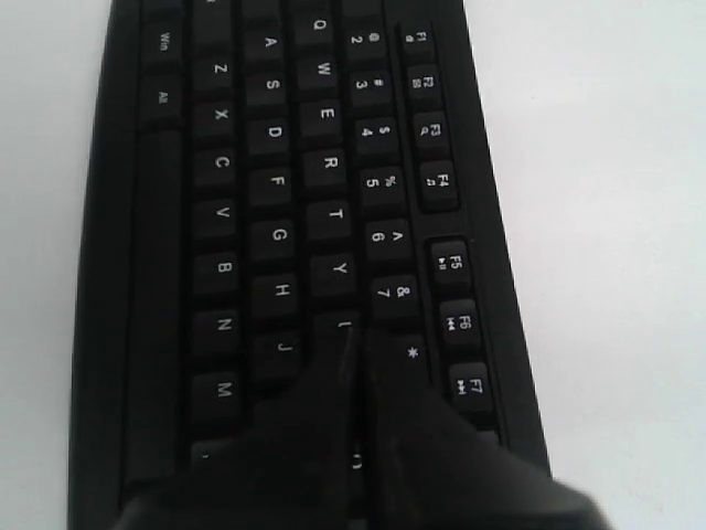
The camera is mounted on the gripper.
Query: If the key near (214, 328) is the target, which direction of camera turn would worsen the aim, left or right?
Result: right
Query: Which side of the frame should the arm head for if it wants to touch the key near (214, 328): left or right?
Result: left
